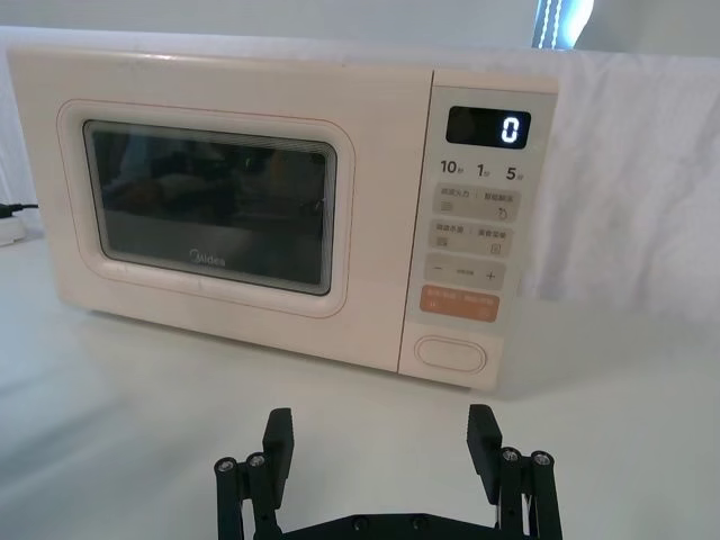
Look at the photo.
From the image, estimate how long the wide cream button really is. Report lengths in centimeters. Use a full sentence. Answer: The span of the wide cream button along its longest direction is 5.8cm.
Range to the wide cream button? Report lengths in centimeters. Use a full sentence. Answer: The camera sees the wide cream button at a depth of 35.7cm.
